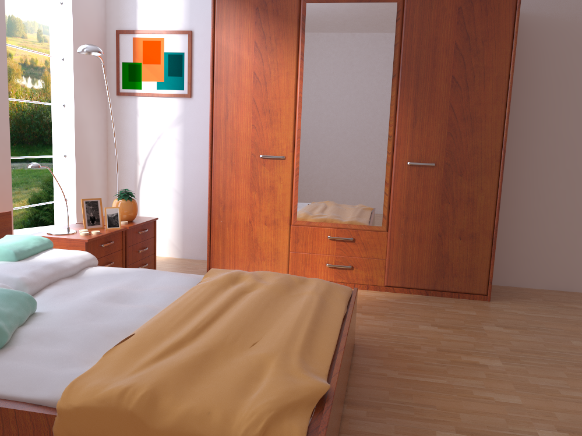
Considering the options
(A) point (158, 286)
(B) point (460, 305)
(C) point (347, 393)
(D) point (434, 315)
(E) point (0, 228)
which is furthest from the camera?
(B) point (460, 305)

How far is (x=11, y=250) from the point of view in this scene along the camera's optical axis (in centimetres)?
246

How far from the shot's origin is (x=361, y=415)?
196 cm

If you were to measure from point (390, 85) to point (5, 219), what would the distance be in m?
2.48

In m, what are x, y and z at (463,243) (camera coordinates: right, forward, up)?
(1.16, 3.48, -0.17)

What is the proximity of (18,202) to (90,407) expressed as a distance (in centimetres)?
483

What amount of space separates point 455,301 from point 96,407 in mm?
2661

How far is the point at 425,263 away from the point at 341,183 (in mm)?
800

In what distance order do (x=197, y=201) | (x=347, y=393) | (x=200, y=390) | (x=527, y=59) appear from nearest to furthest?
(x=200, y=390) < (x=347, y=393) < (x=527, y=59) < (x=197, y=201)

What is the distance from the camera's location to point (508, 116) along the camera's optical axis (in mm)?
3312

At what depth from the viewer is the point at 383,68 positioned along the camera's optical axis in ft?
11.2

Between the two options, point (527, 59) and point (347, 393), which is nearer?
point (347, 393)

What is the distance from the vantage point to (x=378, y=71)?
3421 millimetres

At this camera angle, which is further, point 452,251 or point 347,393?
point 452,251

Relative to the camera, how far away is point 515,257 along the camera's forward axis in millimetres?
3869

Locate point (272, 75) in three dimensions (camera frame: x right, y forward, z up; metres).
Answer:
(-0.12, 3.56, 0.98)

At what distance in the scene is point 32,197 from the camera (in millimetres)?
5614

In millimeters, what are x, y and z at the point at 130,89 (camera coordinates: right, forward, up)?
(-1312, 4238, 1050)

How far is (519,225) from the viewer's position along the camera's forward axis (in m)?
3.83

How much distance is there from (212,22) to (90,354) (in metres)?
2.60

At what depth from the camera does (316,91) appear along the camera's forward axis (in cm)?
351

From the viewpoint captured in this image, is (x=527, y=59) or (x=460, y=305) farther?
(x=527, y=59)

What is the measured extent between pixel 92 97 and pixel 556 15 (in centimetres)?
348
